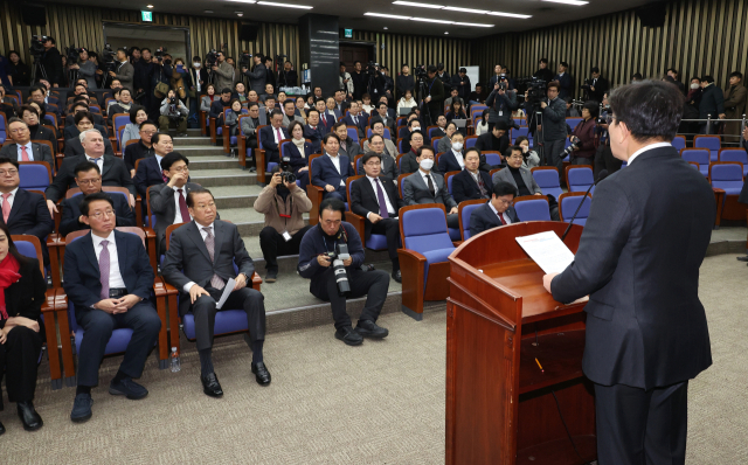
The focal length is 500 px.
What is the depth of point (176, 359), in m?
2.91
